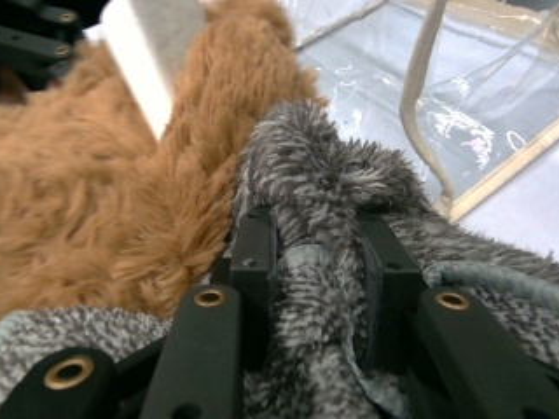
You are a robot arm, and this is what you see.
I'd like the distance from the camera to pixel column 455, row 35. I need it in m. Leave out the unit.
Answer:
0.361
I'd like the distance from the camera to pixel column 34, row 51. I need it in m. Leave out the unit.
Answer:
0.181
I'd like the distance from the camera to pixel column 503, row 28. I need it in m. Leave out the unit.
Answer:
0.354
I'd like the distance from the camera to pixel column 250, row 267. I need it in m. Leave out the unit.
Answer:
0.074
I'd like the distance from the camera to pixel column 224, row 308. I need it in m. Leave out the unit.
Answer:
0.065
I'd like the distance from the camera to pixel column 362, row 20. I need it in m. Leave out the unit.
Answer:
0.413
